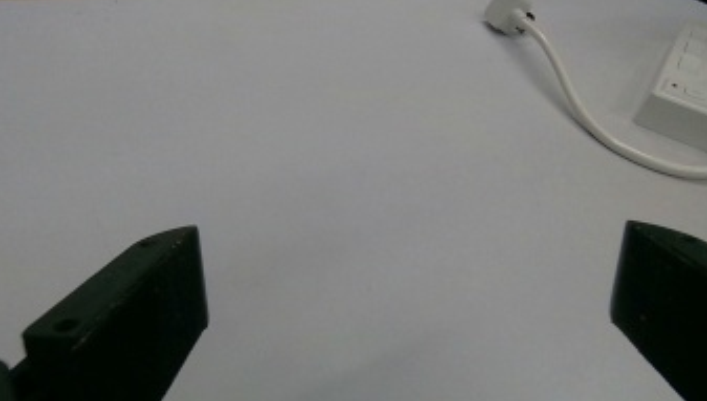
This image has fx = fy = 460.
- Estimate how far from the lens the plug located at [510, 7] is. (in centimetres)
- roughly 40.2 centimetres
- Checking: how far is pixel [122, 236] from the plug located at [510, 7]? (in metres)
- roughly 0.365 metres
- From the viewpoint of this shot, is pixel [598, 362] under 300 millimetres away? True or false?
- true
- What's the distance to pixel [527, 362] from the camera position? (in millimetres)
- roughly 169 millimetres
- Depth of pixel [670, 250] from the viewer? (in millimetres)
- roughly 79 millimetres
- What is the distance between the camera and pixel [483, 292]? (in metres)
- roughly 0.192 metres
